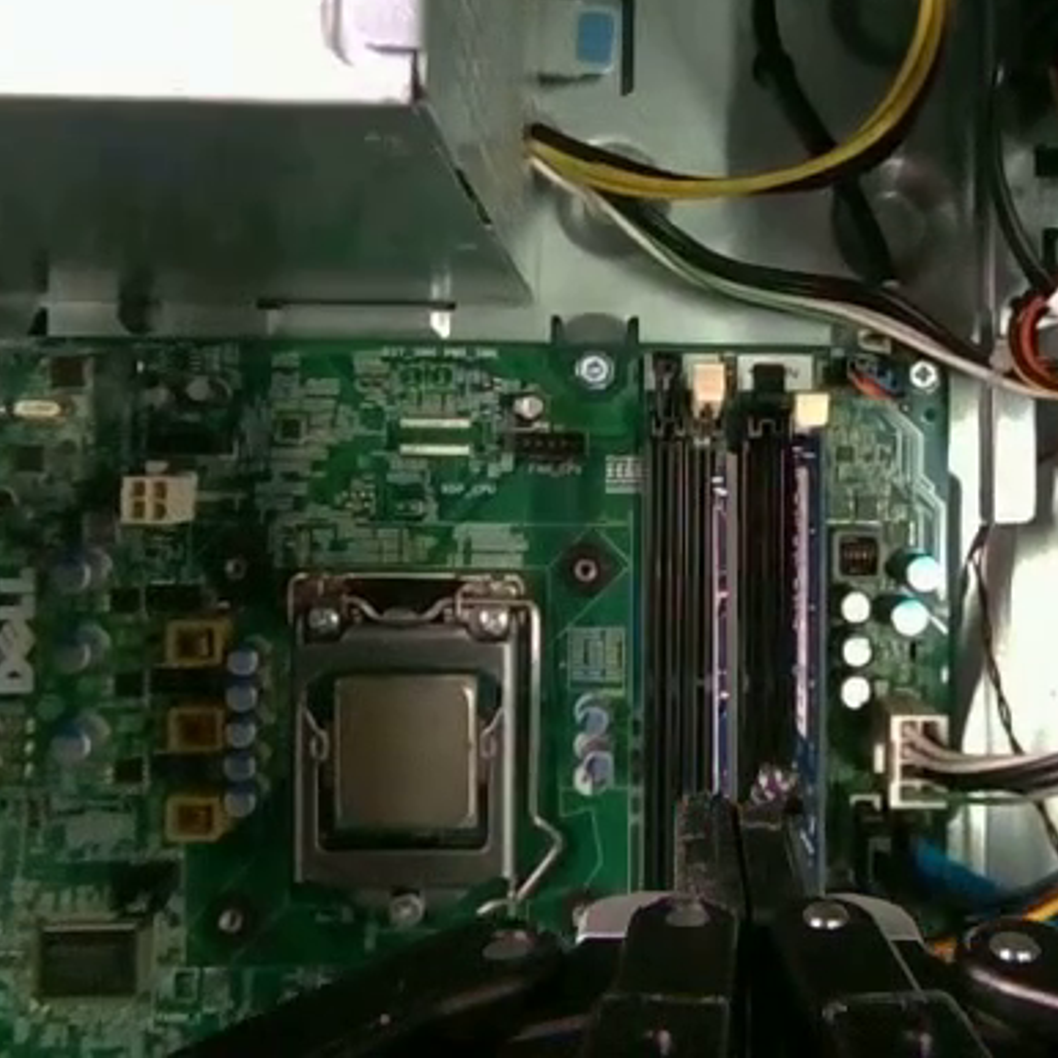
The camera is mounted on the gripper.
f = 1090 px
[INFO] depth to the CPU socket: 22.8 centimetres
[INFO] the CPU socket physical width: 4.7 centimetres
